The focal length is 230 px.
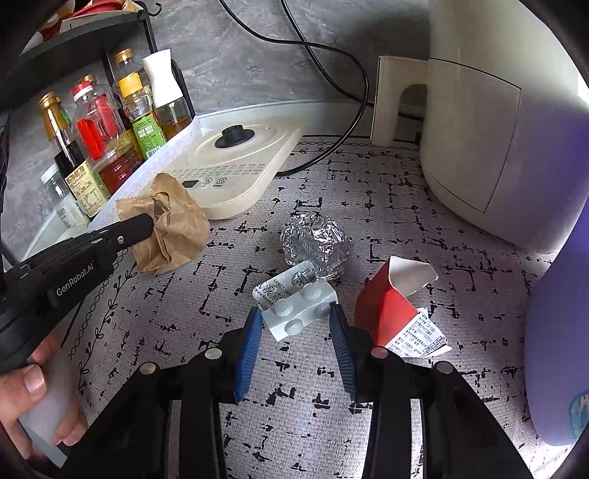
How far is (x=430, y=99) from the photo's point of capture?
15.1 cm

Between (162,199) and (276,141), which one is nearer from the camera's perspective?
(162,199)

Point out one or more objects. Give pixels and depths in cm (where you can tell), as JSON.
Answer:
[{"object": "white blister pack", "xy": [300, 306], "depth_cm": 11.8}, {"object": "foil ball", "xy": [315, 243], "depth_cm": 13.0}, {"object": "printed leaflet", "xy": [420, 335], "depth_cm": 9.9}, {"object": "red carton", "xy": [390, 310], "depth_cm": 9.7}, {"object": "purple bin", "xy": [560, 324]}, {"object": "patterned mat", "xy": [331, 424], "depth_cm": 9.4}]

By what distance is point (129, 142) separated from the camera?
0.245 metres

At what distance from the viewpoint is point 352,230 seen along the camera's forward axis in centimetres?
18.0

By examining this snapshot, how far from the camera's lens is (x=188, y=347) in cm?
13.2

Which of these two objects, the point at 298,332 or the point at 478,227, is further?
the point at 478,227

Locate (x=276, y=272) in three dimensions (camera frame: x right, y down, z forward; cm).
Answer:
(-1.3, 1.5, 16.4)

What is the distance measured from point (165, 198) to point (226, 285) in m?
0.081

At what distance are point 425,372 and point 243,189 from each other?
0.182 m

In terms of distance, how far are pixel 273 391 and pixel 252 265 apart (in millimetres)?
94

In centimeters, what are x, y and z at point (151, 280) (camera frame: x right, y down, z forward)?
(-12.9, 2.5, 17.4)

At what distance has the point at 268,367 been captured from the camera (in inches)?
4.73

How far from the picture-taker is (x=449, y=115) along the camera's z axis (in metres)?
0.125

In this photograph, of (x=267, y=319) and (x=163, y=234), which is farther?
(x=163, y=234)

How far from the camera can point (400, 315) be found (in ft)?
0.318

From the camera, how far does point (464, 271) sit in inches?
5.46

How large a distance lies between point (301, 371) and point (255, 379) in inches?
1.09
